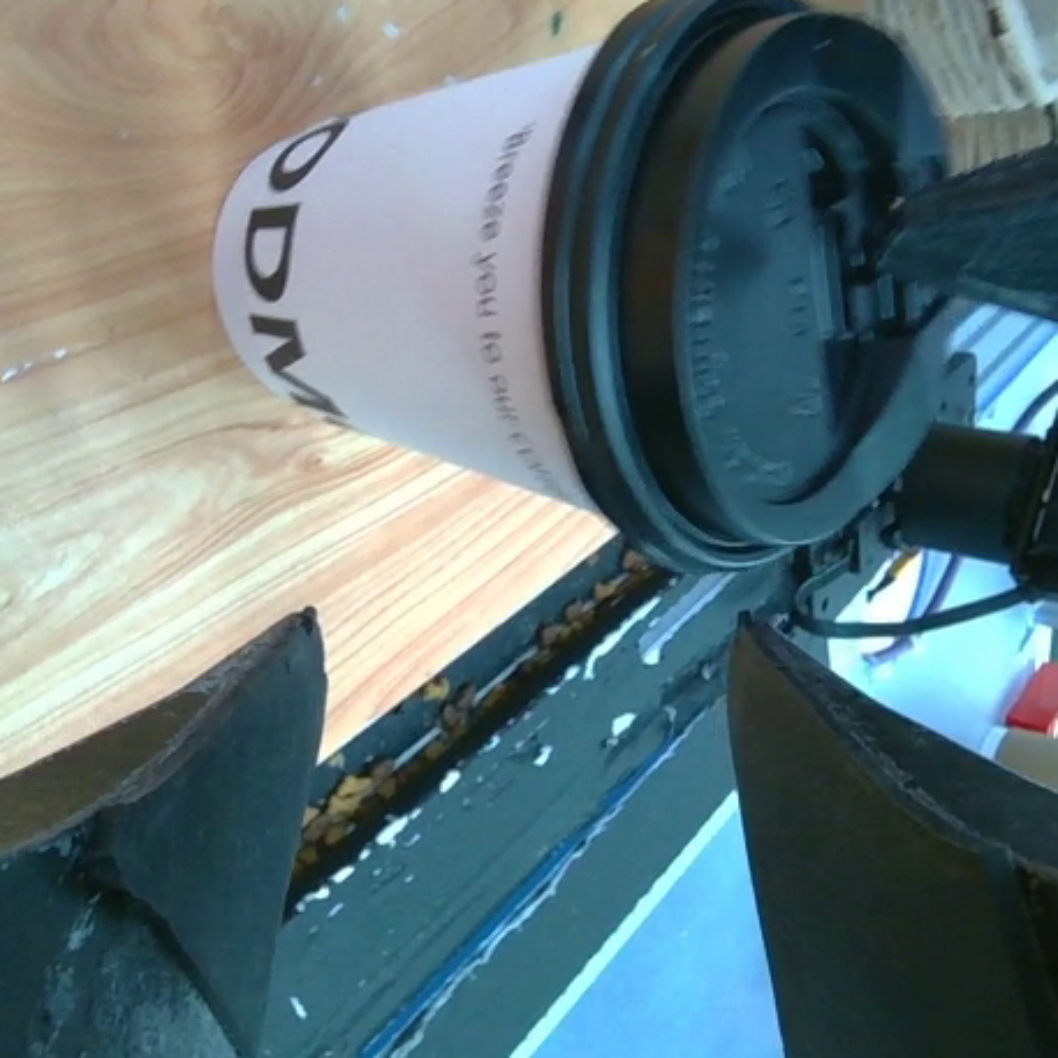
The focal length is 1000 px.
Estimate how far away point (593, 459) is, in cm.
13.8
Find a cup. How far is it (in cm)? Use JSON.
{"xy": [547, 281], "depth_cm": 13.1}
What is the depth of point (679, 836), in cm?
40.3
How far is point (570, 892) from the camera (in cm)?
35.0
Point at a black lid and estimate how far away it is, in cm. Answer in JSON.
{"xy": [744, 362], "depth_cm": 14.0}
